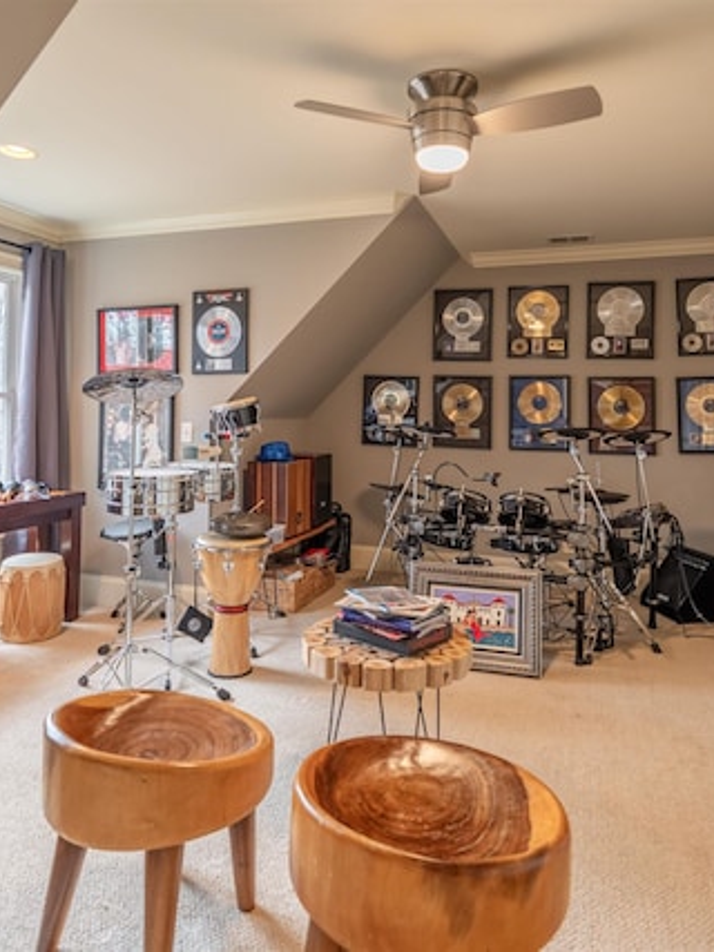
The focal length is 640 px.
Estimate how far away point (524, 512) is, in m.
3.830
